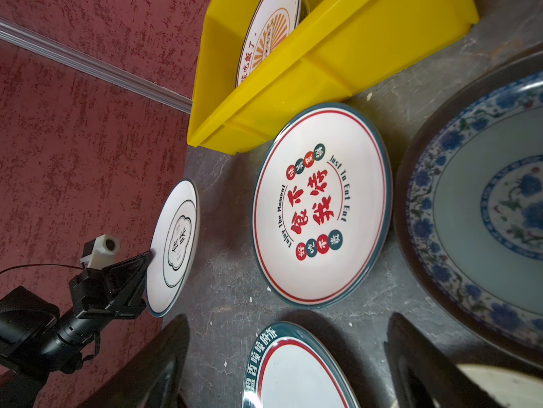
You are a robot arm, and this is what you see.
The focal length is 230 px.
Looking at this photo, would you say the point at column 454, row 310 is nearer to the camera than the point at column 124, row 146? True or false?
true

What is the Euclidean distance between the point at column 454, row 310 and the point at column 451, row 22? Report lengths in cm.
17.7 centimetres

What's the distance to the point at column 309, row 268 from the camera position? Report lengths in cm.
24.2 centimetres

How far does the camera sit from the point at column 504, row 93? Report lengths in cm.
12.9 centimetres

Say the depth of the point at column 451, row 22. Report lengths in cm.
14.6 centimetres

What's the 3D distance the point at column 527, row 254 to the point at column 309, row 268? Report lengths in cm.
16.4 centimetres

